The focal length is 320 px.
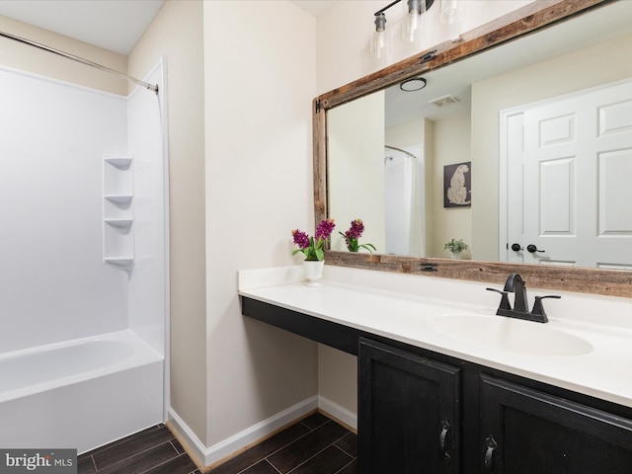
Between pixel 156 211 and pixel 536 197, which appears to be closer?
pixel 536 197

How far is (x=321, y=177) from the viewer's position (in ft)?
6.75

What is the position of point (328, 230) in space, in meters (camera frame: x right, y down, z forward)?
(0.07, -0.04, 1.86)

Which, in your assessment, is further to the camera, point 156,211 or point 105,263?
point 105,263

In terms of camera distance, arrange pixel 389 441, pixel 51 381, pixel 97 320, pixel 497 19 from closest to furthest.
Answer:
pixel 389 441 → pixel 497 19 → pixel 51 381 → pixel 97 320

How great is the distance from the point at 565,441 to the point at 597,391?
0.50 feet

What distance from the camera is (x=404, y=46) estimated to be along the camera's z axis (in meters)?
1.62

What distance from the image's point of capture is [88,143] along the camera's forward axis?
97.5 inches

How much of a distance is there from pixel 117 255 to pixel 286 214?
5.23 ft

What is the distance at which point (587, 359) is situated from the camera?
83 cm

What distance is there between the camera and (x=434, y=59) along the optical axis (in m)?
1.49

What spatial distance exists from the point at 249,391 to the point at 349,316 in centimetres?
92

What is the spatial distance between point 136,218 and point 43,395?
1237 mm

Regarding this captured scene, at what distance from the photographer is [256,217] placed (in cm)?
179

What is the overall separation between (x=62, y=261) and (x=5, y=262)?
1.00 ft

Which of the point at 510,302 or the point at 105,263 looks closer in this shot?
the point at 510,302

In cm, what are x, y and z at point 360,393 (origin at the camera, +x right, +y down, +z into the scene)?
(16, 56, 115)

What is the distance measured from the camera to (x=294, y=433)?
1.89 m

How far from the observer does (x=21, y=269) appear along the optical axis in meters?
2.21

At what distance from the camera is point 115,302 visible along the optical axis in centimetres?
262

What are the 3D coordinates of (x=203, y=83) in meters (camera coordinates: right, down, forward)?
(-0.56, -0.76, 1.59)

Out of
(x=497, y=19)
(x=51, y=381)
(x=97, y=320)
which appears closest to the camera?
(x=497, y=19)

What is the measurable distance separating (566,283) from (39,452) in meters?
2.44
